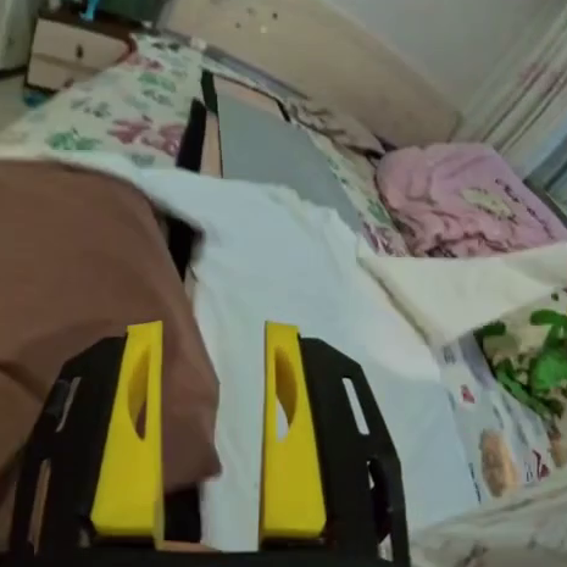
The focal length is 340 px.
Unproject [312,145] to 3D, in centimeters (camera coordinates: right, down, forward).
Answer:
(17.0, -71.6, 174.2)

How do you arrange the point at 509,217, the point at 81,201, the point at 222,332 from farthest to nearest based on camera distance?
1. the point at 509,217
2. the point at 222,332
3. the point at 81,201

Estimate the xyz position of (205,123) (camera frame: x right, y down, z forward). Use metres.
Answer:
(-0.252, -0.565, 1.119)

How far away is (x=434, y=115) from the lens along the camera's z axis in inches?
112.69

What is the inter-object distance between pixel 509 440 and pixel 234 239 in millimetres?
1059

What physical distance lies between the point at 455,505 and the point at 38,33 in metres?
2.782

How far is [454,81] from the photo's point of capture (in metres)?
2.663

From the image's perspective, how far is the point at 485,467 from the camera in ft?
2.472

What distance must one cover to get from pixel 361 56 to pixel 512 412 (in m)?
2.655

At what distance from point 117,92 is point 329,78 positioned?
2.072 metres

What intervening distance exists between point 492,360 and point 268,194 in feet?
3.471

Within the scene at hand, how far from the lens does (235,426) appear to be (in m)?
0.420

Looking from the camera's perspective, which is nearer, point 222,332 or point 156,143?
point 222,332

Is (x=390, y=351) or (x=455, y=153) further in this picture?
(x=455, y=153)

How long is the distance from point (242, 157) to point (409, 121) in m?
2.459

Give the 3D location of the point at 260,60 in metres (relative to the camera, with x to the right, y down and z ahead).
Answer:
(-0.106, -1.738, 2.391)

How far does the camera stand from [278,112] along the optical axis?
1.912 meters

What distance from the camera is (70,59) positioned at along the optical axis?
1571mm

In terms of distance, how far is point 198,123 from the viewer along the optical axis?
1.072 m

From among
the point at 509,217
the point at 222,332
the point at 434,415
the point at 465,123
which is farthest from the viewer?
the point at 465,123

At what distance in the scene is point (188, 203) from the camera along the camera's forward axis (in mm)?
695

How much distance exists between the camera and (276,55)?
7.824 ft

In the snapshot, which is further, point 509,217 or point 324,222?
point 509,217
